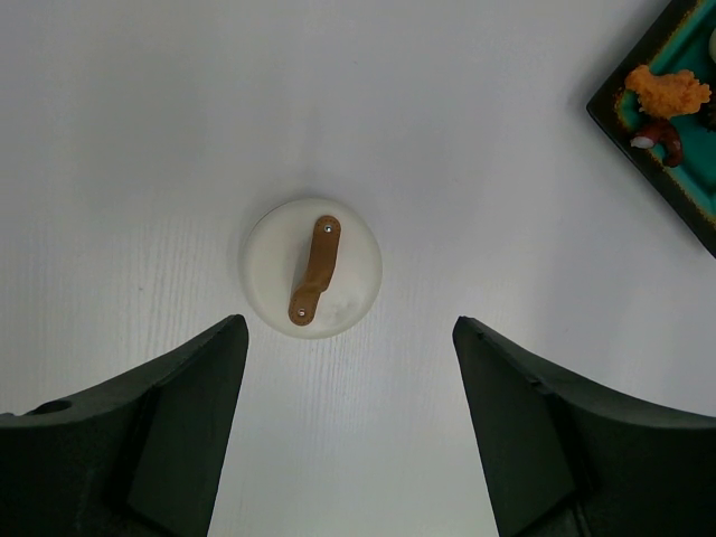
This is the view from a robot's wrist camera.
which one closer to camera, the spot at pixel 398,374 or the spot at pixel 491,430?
spot at pixel 491,430
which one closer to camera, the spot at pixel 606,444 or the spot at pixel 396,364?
spot at pixel 606,444
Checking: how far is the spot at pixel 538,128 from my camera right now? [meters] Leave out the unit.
0.367
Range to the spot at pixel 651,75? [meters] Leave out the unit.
0.344
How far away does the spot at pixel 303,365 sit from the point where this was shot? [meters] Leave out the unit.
0.350
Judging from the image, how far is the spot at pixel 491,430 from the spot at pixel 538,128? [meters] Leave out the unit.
0.323
